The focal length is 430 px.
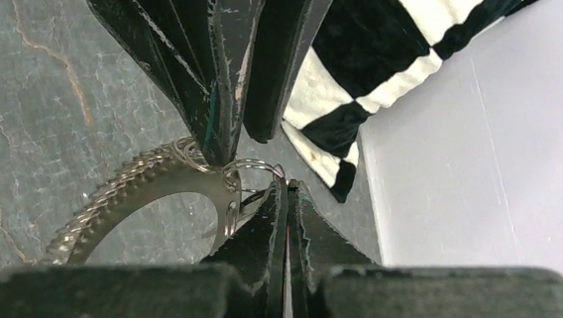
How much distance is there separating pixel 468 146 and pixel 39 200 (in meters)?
0.65

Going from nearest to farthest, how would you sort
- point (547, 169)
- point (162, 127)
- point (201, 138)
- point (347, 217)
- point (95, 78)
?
point (201, 138), point (95, 78), point (162, 127), point (547, 169), point (347, 217)

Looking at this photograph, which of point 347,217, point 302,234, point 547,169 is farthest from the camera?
point 347,217

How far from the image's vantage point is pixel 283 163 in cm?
68.1

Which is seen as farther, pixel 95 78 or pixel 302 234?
pixel 95 78

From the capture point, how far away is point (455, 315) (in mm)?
32

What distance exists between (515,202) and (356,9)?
40.9 centimetres

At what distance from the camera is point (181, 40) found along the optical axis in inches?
5.45

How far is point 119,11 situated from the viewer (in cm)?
14.5

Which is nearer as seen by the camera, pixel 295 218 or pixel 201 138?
pixel 295 218

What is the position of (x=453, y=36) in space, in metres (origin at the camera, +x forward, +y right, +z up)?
(0.608, 0.251, 0.179)

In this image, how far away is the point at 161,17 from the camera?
134mm

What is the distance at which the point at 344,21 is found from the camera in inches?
22.15

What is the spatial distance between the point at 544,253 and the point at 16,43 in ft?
2.49

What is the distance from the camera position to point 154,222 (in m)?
0.51

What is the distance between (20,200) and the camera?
41.7cm

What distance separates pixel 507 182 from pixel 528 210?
53mm

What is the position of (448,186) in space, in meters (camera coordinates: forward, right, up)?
(0.761, 0.300, -0.049)

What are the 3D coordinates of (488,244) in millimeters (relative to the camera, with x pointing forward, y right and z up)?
(711, 346, -142)

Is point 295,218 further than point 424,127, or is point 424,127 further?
point 424,127

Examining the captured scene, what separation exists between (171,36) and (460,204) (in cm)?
71.2

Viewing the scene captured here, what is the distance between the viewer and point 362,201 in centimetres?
81.1

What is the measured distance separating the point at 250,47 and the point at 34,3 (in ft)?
1.47
